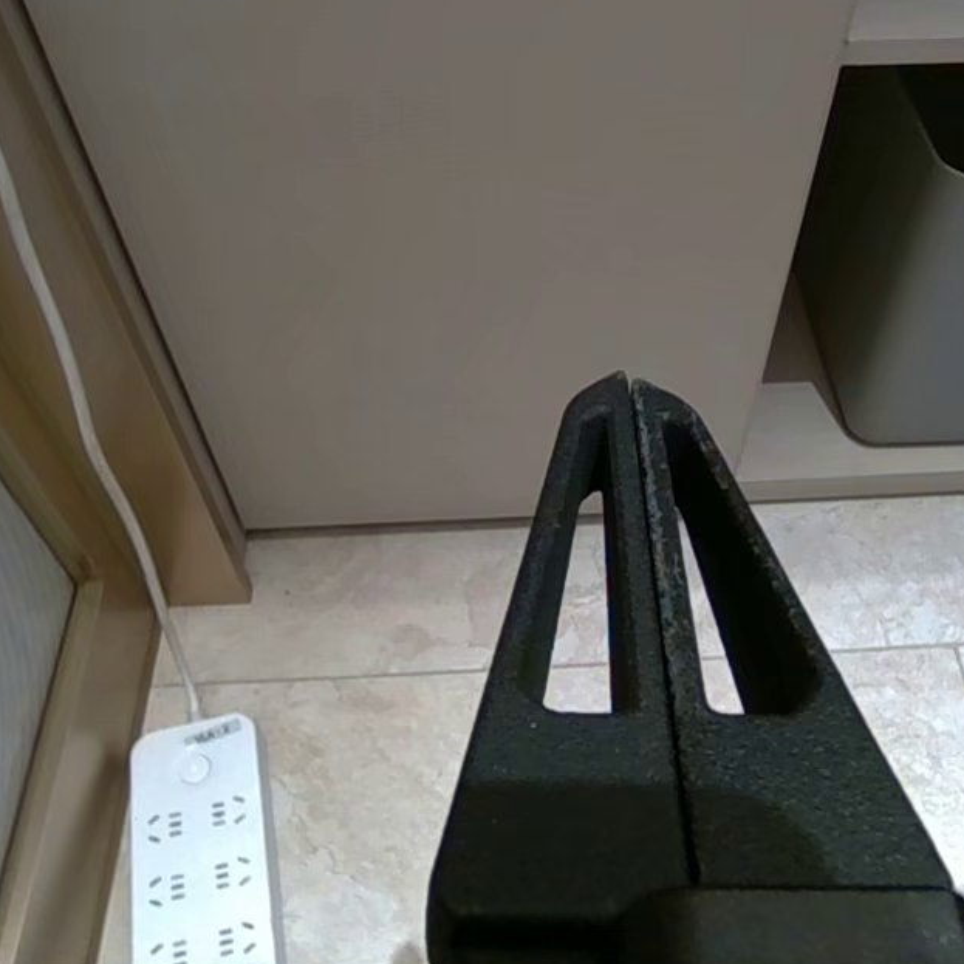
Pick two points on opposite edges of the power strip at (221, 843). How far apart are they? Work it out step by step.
Real size ~ 9.5 cm
Edge pixels: (132, 845), (270, 842)
Size in pixels = sqrt((270 - 132)**2 + (845 - 842)**2) = 138 px
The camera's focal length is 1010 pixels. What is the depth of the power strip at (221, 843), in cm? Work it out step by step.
Depth = focal length * real size / size in pixels = 1010 * 9.5 / 138 = 69.5 cm
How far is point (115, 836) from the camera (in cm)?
70.4
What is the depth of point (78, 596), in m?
0.679
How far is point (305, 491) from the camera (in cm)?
79.0
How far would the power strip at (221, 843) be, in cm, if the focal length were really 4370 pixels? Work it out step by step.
Depth = focal length * real size / size in pixels = 4370 * 9.5 / 138 = 300.8 cm
